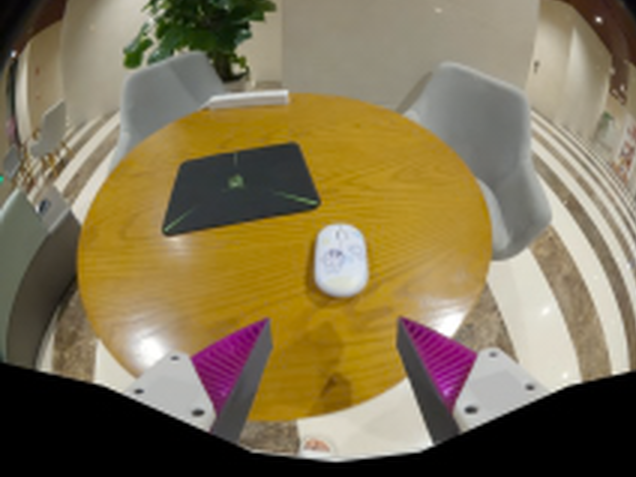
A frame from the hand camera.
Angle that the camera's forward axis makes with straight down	40°
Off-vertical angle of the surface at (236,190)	88°
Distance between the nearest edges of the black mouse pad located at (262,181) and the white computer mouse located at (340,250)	6 cm
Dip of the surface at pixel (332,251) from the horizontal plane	7°
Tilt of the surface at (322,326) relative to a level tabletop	0°
